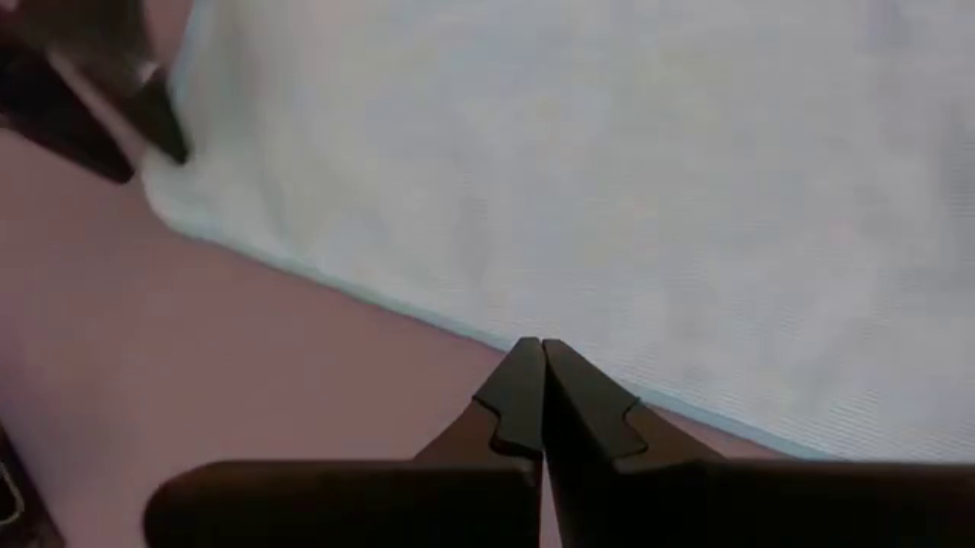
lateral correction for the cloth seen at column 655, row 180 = Right: 7 cm.
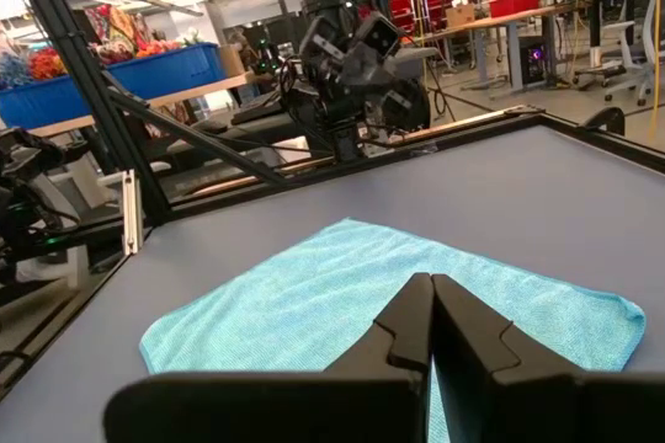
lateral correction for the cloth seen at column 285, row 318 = Left: 12 cm.
